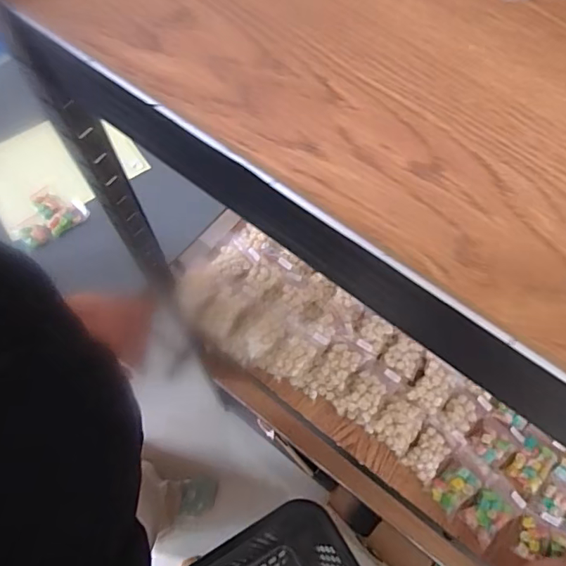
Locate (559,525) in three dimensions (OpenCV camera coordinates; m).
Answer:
(0.299, 0.263, 0.528)

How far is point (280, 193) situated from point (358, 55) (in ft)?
0.237

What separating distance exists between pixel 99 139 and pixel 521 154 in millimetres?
293

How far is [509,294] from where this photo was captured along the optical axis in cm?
16.3

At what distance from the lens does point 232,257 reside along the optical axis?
610mm

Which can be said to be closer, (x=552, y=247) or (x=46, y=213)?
(x=552, y=247)

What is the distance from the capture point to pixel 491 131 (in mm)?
188

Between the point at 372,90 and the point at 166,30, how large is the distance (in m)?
0.093

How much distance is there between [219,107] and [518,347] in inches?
5.54

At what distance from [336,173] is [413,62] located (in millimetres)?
65

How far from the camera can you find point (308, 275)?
613 mm

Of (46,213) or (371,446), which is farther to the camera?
(46,213)

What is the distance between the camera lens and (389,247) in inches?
6.70

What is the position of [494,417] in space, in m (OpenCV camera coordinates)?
(0.249, 0.159, 0.570)

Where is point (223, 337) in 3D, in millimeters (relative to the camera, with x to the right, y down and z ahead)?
(-73, 68, 586)

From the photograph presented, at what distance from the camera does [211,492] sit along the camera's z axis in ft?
4.048

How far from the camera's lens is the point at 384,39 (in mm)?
204

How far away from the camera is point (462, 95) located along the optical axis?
0.193 m

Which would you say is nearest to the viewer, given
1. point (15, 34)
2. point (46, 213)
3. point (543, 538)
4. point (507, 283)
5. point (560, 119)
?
point (507, 283)

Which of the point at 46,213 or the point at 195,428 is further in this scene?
the point at 195,428

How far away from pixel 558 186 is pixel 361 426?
442 mm

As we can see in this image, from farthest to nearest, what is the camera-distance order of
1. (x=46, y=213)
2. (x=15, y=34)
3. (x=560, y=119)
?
(x=46, y=213) > (x=15, y=34) > (x=560, y=119)

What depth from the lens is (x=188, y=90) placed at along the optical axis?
0.631 feet
